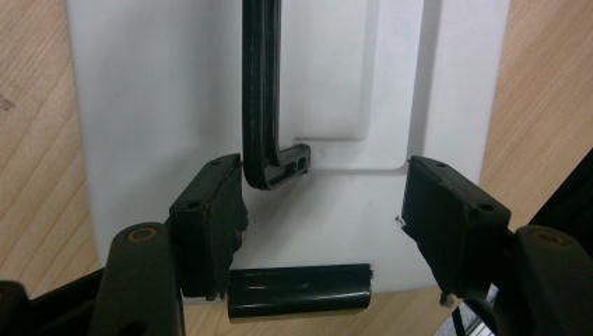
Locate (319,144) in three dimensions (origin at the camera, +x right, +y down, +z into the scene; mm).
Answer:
(10, -10, 131)

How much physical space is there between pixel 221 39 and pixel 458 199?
10.2 cm

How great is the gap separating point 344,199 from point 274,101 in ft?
0.245

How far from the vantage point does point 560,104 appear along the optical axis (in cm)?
16.9

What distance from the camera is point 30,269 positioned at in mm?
147

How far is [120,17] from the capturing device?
0.113 m

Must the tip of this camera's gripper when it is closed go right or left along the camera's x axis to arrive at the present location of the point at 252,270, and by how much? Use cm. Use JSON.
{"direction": "left", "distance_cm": 3.0}

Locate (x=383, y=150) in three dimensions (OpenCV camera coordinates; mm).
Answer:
(39, -8, 136)

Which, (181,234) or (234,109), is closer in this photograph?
(181,234)

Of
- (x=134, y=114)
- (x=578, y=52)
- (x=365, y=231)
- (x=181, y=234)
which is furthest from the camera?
(x=578, y=52)

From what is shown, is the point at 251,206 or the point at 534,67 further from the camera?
the point at 534,67

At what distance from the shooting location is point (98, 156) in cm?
12.2

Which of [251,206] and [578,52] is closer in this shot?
[251,206]

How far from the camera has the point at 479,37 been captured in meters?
0.129

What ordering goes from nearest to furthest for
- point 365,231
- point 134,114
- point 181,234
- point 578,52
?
point 181,234 → point 134,114 → point 365,231 → point 578,52

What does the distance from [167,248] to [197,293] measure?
0.052ft

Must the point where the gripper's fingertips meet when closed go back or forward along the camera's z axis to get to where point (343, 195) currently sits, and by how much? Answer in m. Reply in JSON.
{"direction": "forward", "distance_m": 0.024}

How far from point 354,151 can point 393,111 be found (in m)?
0.025

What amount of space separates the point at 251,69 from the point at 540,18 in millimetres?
171

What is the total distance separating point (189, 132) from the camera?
126 mm

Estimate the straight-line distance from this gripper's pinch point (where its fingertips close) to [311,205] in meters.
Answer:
0.025

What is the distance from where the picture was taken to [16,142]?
135 millimetres

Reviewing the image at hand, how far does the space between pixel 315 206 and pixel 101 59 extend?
104mm

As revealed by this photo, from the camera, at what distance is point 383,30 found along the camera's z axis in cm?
12.5

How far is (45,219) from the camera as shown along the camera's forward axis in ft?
0.471

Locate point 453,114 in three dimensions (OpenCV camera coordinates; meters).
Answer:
(0.070, -0.024, 0.135)

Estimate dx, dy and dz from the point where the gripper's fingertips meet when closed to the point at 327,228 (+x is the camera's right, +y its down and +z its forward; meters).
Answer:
(0.005, 0.020, 0.026)
